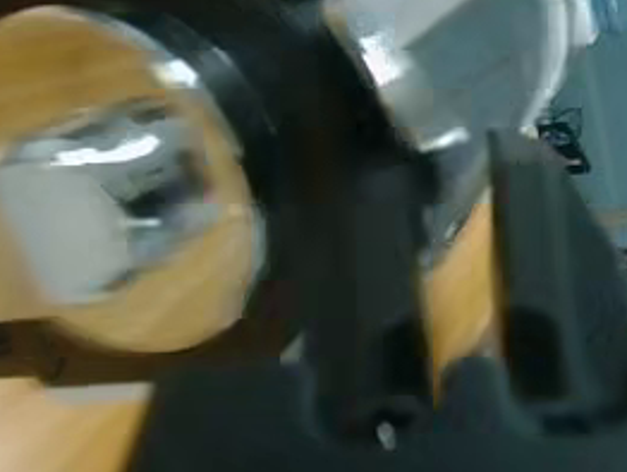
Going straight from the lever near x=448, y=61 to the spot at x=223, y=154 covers 4.8 centimetres.
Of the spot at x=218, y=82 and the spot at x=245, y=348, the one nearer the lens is the spot at x=218, y=82.
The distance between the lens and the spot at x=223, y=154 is 11.9 centimetres.
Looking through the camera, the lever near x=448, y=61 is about 13.5 centimetres away.
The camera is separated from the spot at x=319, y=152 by 12.1 centimetres.
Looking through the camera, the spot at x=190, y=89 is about 11.7 centimetres away.
